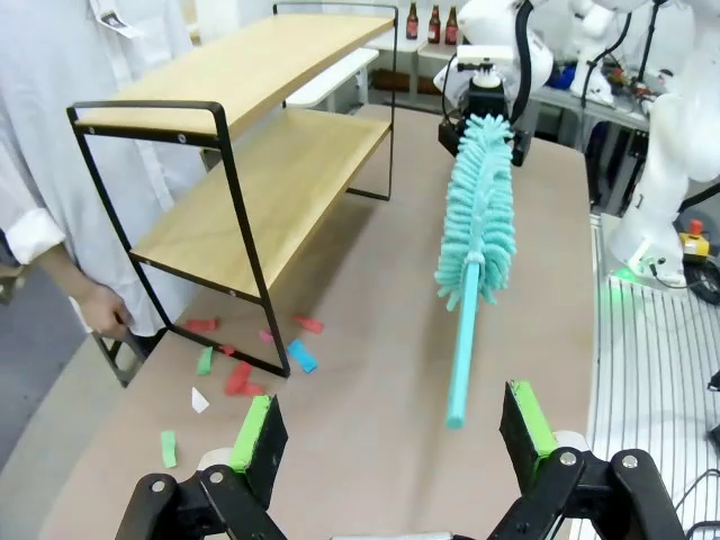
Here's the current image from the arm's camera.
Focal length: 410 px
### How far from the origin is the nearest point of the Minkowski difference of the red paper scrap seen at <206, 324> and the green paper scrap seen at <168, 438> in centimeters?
16

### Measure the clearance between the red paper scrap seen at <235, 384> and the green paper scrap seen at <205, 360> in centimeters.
3

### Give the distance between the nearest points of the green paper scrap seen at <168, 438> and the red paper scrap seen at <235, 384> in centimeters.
9

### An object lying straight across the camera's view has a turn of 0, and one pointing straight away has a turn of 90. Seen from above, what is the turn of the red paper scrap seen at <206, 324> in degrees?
1

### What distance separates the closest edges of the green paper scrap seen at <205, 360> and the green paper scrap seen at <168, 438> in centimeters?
9

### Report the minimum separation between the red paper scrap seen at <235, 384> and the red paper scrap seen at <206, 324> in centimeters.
8

